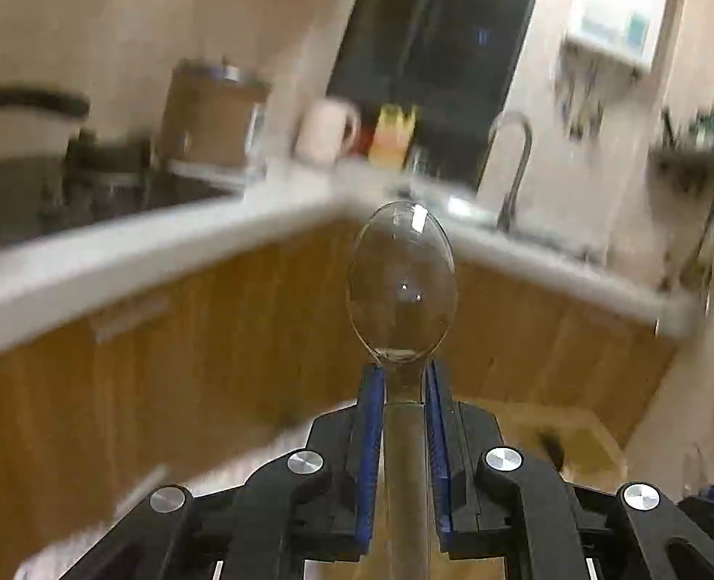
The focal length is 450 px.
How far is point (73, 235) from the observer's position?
44.0 centimetres

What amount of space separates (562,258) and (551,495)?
4.088 ft

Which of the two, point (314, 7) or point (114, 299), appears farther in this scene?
point (314, 7)

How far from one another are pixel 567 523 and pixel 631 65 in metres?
1.680

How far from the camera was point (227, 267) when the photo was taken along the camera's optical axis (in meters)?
0.718

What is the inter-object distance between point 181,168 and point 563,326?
40.17 inches

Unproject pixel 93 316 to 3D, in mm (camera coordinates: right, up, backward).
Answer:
(-300, -33, -442)

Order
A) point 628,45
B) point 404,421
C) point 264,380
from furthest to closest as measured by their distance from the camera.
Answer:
1. point 628,45
2. point 264,380
3. point 404,421

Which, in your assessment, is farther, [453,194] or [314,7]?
[453,194]

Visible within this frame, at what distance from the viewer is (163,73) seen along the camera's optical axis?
1.056 meters

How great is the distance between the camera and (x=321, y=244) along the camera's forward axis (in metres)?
1.129

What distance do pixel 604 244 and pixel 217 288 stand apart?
1.418m

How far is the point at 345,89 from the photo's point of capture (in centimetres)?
168.8

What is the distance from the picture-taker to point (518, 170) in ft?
4.589

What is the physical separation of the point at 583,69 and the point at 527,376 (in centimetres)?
111.2

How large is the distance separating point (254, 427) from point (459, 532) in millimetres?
1095

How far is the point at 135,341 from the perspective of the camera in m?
0.539

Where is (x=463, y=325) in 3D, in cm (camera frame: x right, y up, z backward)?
(28.5, -9.8, -117.3)

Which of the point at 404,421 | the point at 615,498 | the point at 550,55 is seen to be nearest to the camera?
the point at 615,498

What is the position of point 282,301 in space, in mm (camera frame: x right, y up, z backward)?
(-171, -28, -1011)

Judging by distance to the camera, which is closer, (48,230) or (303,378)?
(48,230)

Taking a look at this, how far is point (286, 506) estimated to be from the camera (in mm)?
70

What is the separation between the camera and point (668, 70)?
1142mm
